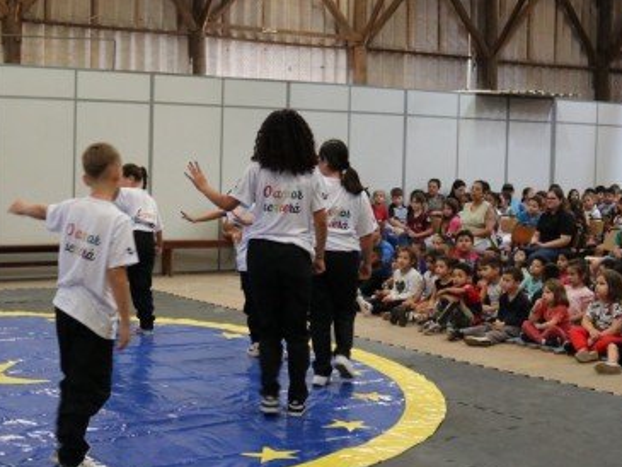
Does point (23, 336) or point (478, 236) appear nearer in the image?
point (23, 336)

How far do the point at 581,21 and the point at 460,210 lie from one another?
12866mm

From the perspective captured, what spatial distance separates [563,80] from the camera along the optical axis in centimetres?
2781

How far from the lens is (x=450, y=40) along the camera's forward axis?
1008 inches

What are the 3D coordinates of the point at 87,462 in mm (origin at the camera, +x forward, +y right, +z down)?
(5465, -1164, 1197)

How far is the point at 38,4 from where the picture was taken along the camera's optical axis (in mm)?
19518

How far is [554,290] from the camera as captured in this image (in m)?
10.7

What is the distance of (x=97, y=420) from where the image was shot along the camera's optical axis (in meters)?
6.62

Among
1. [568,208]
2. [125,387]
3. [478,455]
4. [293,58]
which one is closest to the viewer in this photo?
[478,455]

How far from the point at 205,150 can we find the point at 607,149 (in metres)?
9.55

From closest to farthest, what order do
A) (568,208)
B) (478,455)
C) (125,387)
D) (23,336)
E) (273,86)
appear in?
(478,455), (125,387), (23,336), (568,208), (273,86)

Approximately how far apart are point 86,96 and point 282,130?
9734 mm

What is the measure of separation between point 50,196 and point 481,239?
632 centimetres

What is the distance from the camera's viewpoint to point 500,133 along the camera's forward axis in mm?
20993

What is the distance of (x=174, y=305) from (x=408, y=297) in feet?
9.01

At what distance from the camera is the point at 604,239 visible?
15.3 m

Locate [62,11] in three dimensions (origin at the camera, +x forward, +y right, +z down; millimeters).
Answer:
(19789, -4683, -4192)

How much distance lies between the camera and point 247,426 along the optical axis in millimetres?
6651

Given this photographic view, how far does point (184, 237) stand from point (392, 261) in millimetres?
4458

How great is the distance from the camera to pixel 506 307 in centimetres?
1121

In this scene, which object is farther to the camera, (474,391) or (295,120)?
(474,391)

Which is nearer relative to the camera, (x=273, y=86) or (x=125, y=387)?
(x=125, y=387)

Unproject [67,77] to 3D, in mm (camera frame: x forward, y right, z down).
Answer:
(15778, -3659, -2344)
